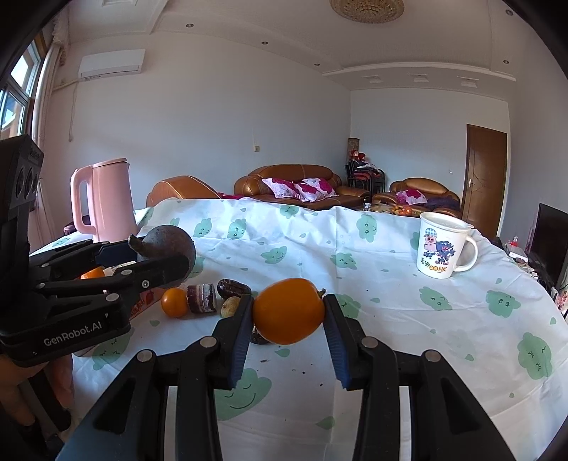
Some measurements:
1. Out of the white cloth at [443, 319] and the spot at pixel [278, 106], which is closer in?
The white cloth at [443, 319].
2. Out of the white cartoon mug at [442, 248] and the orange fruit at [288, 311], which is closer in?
The orange fruit.
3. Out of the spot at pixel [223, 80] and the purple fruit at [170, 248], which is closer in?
The purple fruit at [170, 248].
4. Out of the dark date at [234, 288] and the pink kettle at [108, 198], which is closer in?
The dark date.
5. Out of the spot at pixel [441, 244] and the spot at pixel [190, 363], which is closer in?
The spot at pixel [190, 363].
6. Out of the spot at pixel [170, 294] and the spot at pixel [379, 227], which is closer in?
The spot at pixel [170, 294].
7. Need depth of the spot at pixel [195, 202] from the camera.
Approximately 55.3 centimetres.
